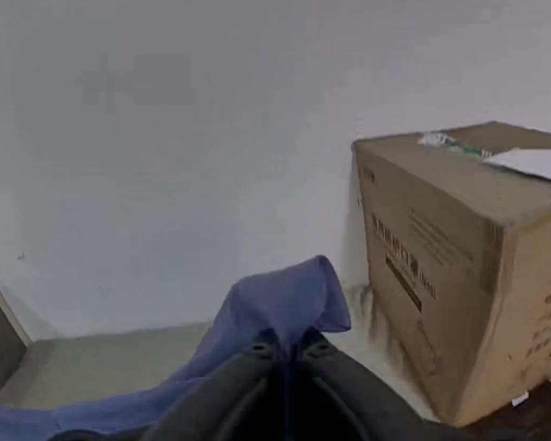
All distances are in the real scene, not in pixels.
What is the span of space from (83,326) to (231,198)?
2.716ft

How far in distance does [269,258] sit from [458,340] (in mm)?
625

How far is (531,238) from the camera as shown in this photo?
11.57 inches

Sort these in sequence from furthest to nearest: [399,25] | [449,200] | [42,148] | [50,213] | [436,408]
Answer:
[50,213], [42,148], [399,25], [436,408], [449,200]

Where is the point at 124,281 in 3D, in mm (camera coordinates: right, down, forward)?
(-520, 212, 950)

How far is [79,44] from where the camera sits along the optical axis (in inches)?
25.88

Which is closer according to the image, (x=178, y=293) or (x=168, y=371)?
(x=168, y=371)

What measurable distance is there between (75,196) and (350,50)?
0.939 meters

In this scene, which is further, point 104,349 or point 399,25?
point 104,349

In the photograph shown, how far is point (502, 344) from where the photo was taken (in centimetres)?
36.6

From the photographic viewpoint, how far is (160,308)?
999 mm

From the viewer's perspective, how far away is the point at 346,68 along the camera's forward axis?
75.0cm

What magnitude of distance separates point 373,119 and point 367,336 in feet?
2.051

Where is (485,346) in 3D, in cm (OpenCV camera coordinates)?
(31.8, 19.8, 36.4)

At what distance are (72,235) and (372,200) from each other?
964mm

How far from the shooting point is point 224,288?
0.984 meters

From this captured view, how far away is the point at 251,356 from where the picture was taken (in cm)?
8.9

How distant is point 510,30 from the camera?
0.683 meters

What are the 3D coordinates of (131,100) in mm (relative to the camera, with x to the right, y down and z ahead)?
(-406, -330, 742)

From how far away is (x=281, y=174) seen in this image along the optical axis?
858 mm

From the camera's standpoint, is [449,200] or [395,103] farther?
[395,103]

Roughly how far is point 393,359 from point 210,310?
620 mm

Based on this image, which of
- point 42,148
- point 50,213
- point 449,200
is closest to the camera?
point 449,200
